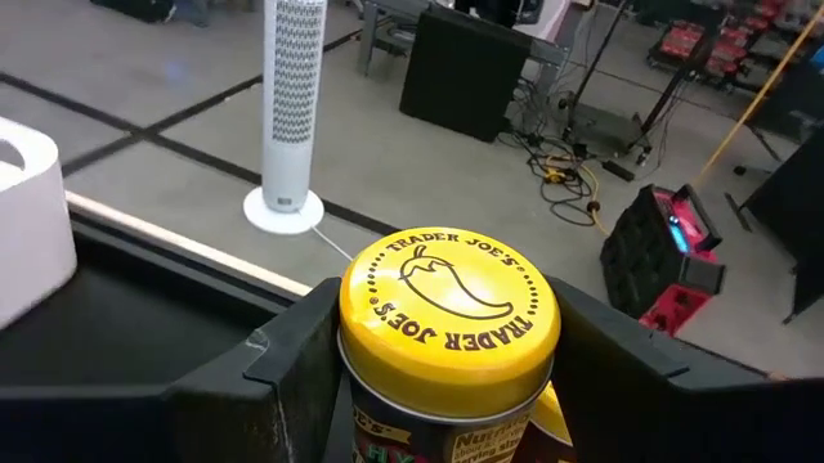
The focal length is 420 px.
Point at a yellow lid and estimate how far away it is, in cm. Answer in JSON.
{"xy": [451, 317], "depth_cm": 8.1}
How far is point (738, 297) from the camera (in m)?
1.86
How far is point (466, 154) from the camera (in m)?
2.32
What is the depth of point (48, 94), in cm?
186.9
